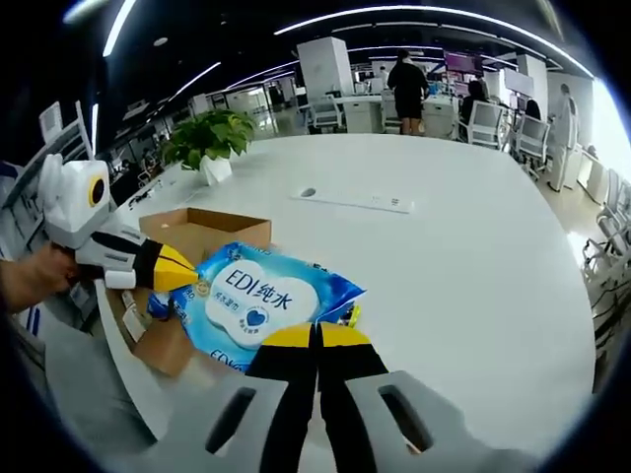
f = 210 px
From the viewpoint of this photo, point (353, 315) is 24 cm away.
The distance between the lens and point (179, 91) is 391 cm.
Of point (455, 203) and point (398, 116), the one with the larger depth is point (398, 116).
